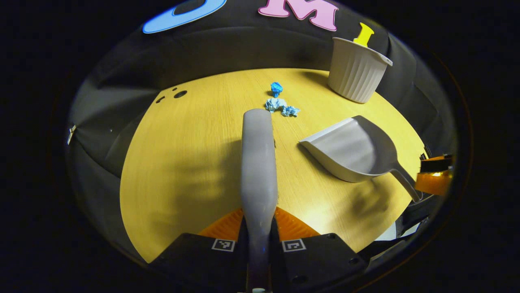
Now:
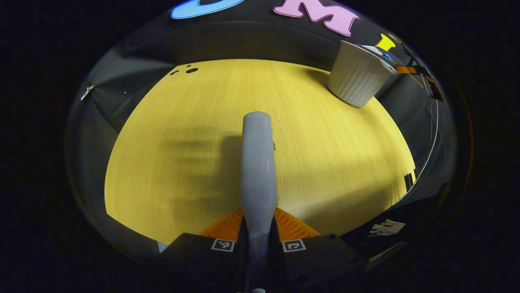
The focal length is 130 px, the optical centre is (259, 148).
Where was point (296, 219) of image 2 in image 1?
on the gripper
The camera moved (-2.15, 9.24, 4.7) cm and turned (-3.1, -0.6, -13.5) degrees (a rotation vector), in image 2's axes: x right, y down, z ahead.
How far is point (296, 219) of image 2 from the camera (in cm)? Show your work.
Match in image 1: it moves with the camera, so can't triangulate
Depth ≈ 10.5 cm
